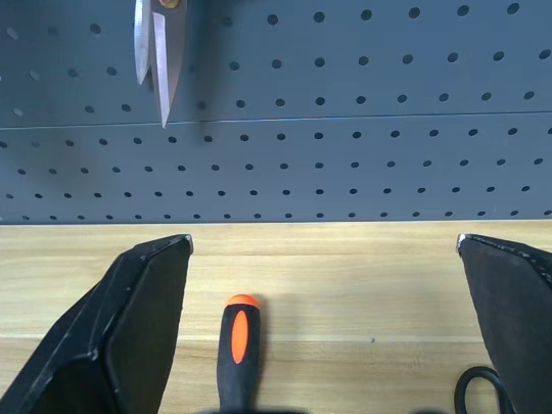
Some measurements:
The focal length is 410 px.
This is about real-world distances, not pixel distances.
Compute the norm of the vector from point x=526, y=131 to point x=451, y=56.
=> The distance separating point x=526, y=131 and point x=451, y=56 is roughly 3.4 in.
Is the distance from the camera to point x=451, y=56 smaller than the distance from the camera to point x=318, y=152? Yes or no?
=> Yes
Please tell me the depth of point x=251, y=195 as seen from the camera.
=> Point x=251, y=195 is at a depth of 13.6 in.
